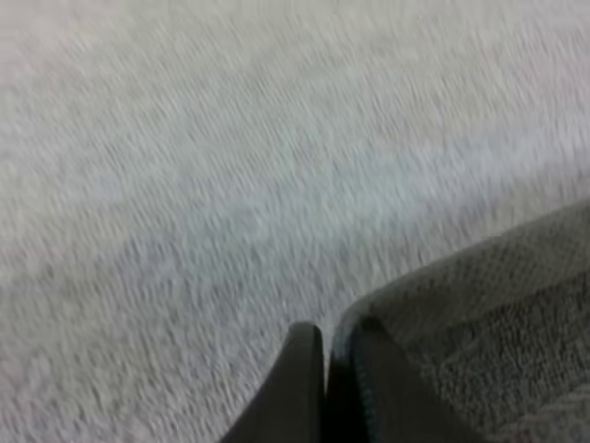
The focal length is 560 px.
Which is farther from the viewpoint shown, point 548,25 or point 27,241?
point 548,25

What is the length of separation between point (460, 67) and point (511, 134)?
0.037 m

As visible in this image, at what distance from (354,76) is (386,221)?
0.217ft

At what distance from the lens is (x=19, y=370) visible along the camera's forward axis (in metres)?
0.169

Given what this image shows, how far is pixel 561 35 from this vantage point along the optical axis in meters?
0.255

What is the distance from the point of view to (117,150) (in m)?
0.203

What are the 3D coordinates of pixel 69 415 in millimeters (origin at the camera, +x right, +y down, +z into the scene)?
(-70, 54, 166)

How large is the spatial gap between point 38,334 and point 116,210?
0.047m

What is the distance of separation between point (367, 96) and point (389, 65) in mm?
20

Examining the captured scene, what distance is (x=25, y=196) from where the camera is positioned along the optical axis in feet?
0.628

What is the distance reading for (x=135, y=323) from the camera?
179 millimetres

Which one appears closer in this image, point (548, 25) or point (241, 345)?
point (241, 345)

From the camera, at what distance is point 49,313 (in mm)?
177

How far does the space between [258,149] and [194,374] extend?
0.279ft

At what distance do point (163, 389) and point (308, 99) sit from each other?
0.398ft

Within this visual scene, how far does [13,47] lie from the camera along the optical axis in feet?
0.702

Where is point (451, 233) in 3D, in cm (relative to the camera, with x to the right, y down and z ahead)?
(5.3, 0.1, 20.7)

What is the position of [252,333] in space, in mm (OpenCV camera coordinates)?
(-18, 33, 182)

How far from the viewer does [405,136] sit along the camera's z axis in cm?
22.2

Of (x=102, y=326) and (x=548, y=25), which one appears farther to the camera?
(x=548, y=25)

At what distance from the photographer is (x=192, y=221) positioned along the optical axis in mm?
195
